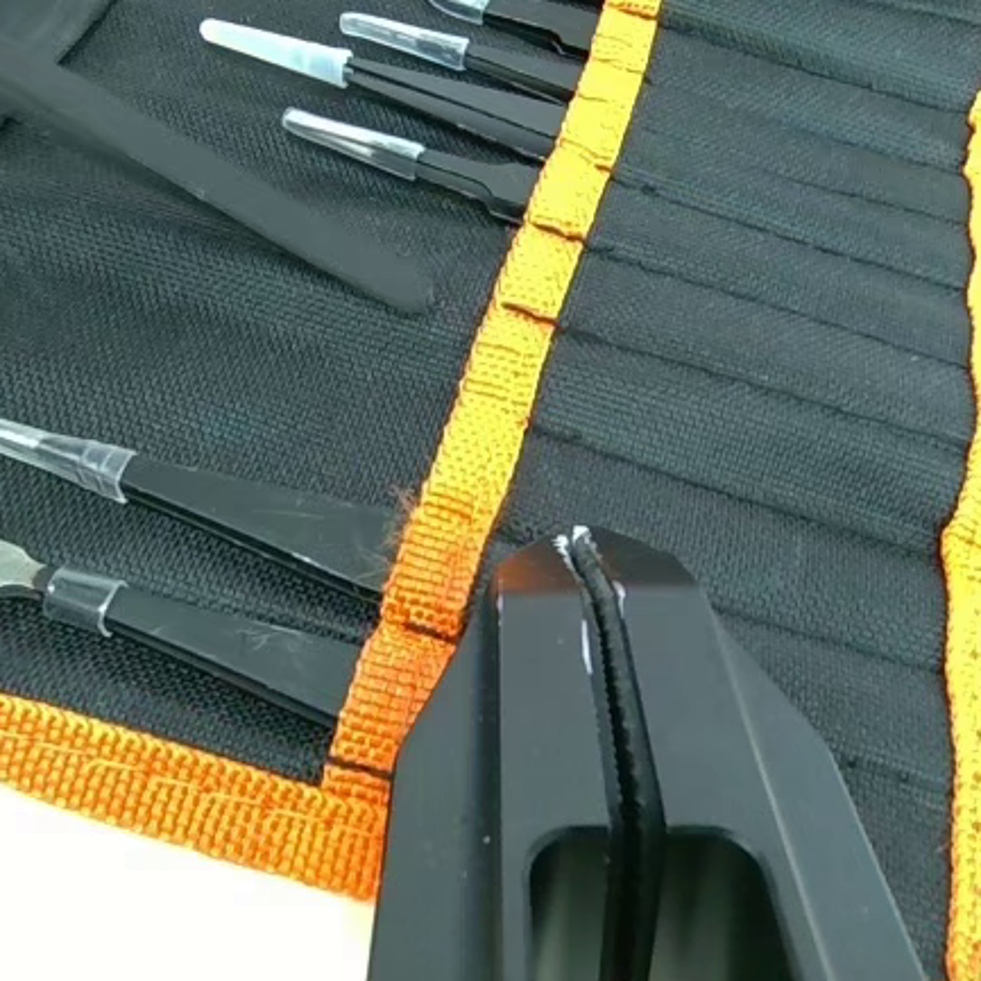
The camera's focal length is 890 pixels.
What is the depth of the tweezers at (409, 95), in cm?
14.9
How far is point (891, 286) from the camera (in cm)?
13.4
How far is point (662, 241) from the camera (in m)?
0.133
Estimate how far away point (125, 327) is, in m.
0.119
